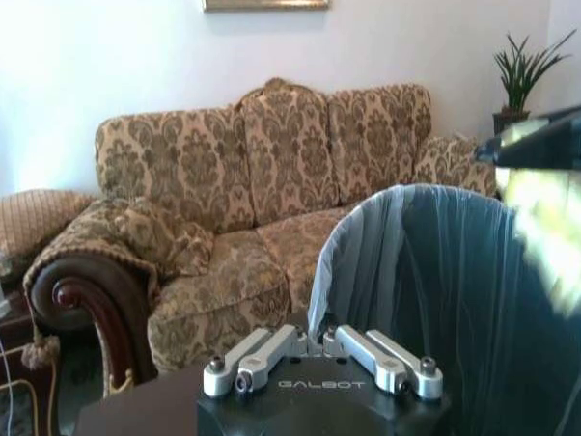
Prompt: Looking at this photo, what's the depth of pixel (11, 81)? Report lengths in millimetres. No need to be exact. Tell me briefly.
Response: Close to 1621 mm.

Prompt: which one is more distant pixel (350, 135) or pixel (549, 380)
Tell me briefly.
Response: Looks like pixel (350, 135).

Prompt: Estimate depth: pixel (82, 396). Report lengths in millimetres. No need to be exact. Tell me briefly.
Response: 1274 mm from the camera.

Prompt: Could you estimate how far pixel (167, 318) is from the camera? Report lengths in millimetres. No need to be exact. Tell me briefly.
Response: Close to 1132 mm.

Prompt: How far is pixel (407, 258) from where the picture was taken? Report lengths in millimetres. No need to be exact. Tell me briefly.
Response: 278 mm.

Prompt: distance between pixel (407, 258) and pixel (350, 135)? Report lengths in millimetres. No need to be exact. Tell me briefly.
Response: roughly 1729 mm

